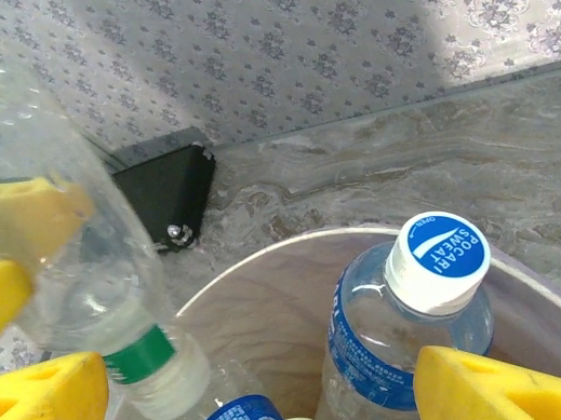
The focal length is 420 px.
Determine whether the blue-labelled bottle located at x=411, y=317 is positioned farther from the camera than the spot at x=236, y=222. No
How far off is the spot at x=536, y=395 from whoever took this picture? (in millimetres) 73
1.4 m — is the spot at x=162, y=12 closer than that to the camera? Yes
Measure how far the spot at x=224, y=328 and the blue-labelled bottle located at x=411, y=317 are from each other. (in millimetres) 146
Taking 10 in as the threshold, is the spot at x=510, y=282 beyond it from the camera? No
